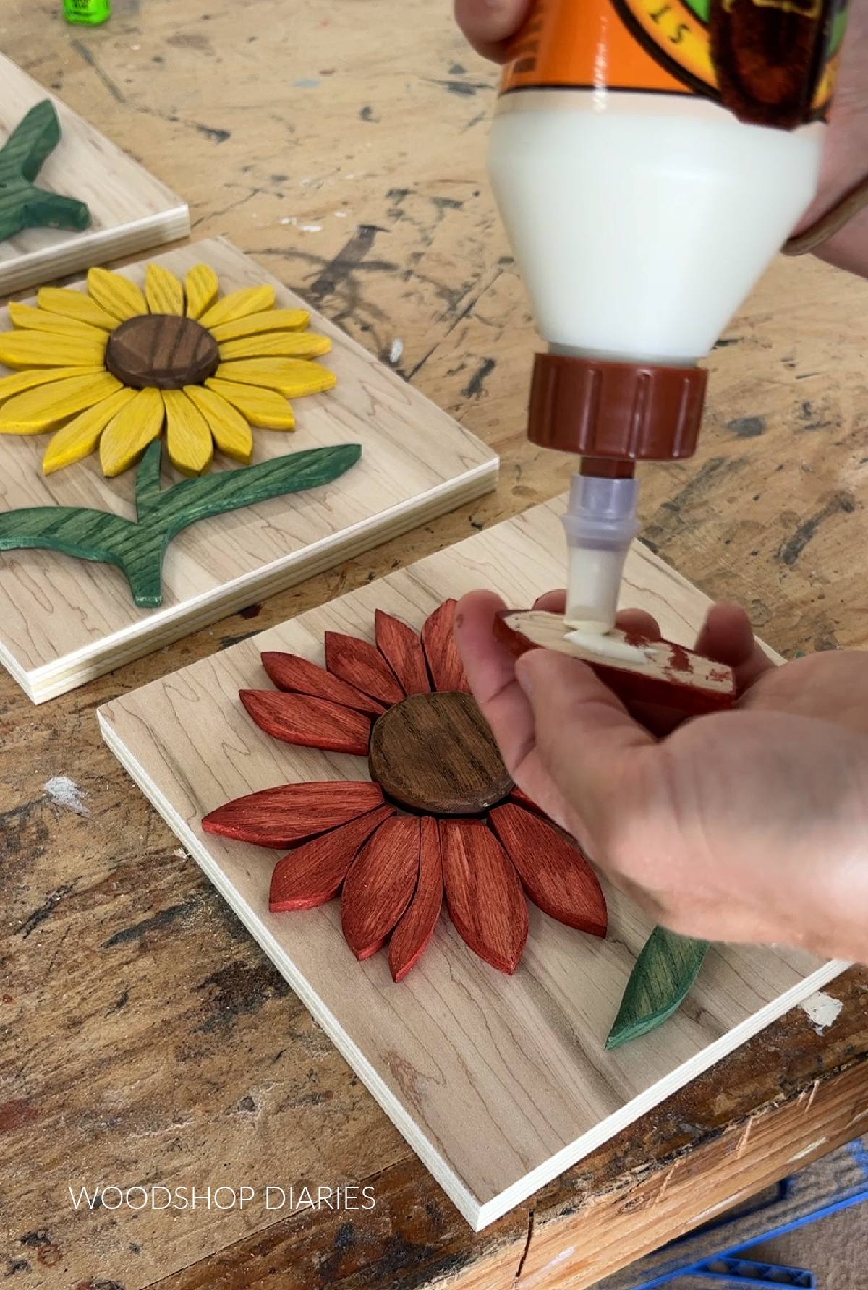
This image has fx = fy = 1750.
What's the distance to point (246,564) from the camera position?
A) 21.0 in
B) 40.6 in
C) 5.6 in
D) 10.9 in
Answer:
A) 21.0 in
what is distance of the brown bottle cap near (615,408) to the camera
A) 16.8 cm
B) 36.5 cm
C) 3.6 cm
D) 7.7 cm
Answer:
B) 36.5 cm
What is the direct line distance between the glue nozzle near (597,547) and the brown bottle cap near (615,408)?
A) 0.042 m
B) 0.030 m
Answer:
A) 0.042 m
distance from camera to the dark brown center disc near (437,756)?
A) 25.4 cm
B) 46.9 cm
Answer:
B) 46.9 cm
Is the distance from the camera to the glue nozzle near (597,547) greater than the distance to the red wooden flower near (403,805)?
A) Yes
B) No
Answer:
B) No
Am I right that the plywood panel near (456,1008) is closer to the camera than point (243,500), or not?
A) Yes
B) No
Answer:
A) Yes
